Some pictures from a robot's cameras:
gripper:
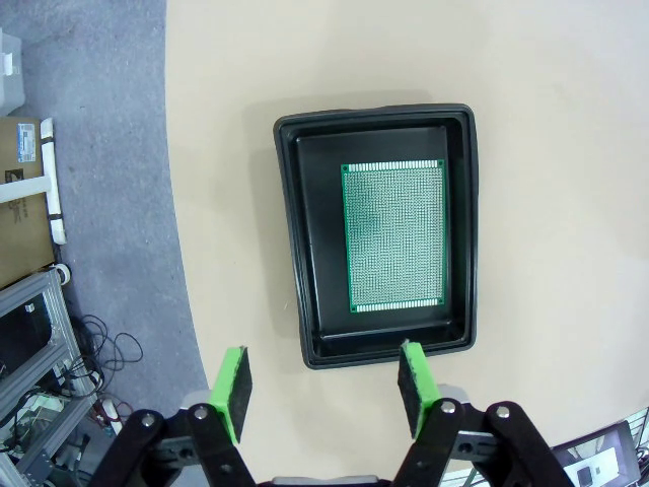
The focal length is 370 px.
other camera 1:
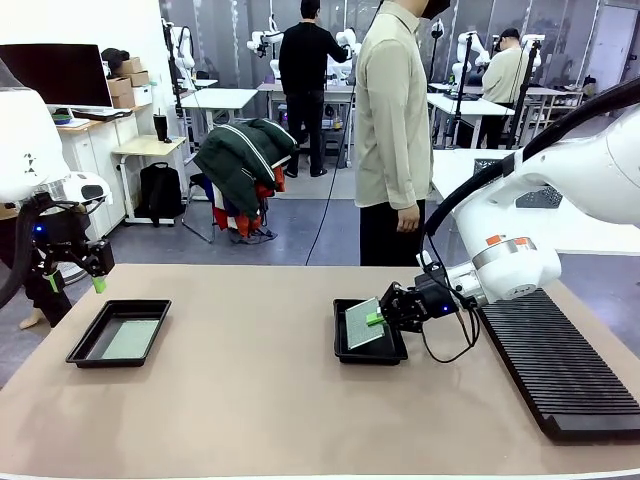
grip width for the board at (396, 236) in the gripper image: 8 cm
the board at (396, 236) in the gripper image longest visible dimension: 12 cm
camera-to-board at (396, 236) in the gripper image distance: 28 cm
